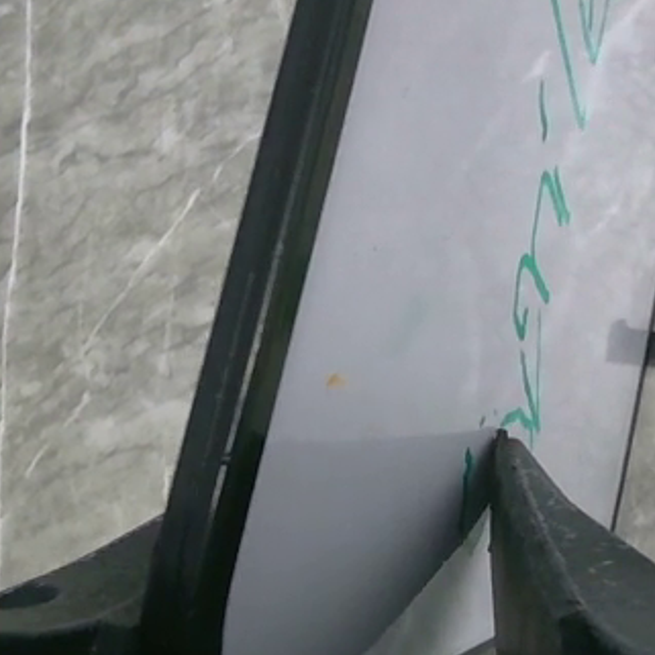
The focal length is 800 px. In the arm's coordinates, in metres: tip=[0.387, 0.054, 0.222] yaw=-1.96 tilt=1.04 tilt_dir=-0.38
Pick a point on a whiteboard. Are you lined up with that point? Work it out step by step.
Whiteboard: pixel (478, 300)
Going straight down, the gripper lands at: (392, 457)
Error right in the picture ≈ 0.016 m
Error up in the picture ≈ 0.028 m
Picture right, in the arm's axes = (cos(yaw), sin(yaw)) = (cos(-1.96), sin(-1.96)) = (-0.379, -0.925)
Picture up, in the arm's axes = (-sin(yaw), cos(yaw)) = (0.925, -0.379)
Move = error right × picture right + error up × picture up = 0.016 × (-0.379, -0.925) + 0.028 × (0.925, -0.379) = (0.020, -0.025) m
New position = tip + move = (0.387, 0.054) + (0.020, -0.025) = (0.407, 0.029) m
Length of the move = √(0.020² + (-0.025)²) = 0.032 m
Lined up (within 0.02 m)? 0.032 ≥ 0.02, so no
